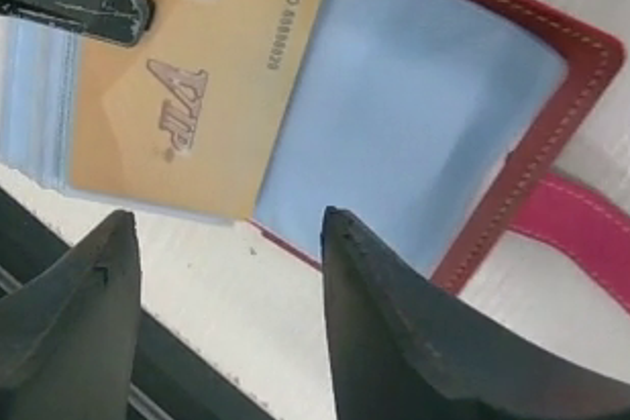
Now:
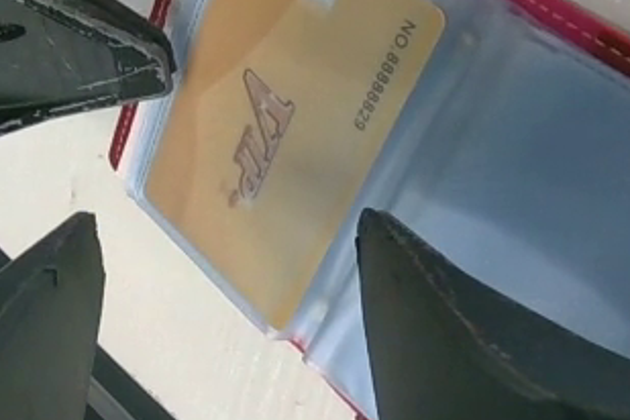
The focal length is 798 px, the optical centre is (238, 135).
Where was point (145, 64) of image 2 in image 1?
moved
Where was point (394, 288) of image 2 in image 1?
on the gripper
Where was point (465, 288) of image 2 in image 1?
on the gripper
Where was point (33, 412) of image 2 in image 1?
on the gripper
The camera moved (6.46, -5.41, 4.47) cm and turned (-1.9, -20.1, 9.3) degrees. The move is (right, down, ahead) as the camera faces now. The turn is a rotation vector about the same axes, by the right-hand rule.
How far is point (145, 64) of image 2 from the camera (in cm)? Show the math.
Same point in image 1: it moved, so can't triangulate
Estimated depth ≈ 18.0 cm
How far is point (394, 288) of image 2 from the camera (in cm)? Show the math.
Same point in image 1: it moves with the camera, so can't triangulate
Estimated depth ≈ 11.5 cm
